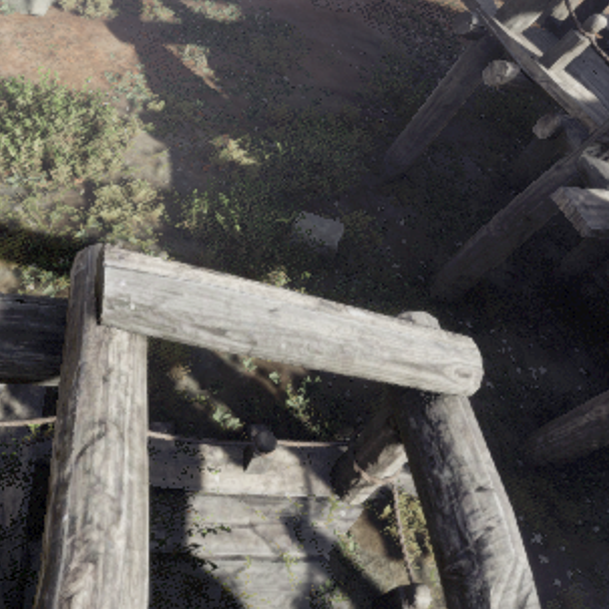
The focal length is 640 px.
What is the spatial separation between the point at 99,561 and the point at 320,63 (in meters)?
10.7

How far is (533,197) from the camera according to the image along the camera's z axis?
7144 millimetres

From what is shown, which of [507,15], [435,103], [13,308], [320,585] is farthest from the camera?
[435,103]

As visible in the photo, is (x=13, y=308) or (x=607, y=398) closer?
(x=13, y=308)

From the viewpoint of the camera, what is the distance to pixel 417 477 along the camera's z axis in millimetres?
4338

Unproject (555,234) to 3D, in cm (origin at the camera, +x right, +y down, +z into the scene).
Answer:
(401, -118, 1064)

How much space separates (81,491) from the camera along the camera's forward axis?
259cm

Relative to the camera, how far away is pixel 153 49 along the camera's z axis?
10.3 metres

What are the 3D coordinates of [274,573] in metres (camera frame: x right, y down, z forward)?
(-0.29, 2.32, 5.77)

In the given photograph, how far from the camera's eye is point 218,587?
5523mm

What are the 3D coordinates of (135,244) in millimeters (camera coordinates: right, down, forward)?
(-2090, -758, 7708)

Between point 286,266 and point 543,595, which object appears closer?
point 543,595

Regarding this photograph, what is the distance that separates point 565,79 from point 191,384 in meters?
5.31

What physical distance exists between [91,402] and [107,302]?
48 centimetres

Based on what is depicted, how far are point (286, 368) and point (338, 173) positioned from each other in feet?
11.7

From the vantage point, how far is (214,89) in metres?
10.0

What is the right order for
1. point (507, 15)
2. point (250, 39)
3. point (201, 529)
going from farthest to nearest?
point (250, 39) → point (507, 15) → point (201, 529)

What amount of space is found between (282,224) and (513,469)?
396 centimetres

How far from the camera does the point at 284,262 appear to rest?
25.8 feet

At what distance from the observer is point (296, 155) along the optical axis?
900 cm

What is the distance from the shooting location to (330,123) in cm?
944

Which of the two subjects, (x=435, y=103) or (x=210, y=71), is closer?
(x=435, y=103)

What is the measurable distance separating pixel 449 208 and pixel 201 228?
13.6 ft
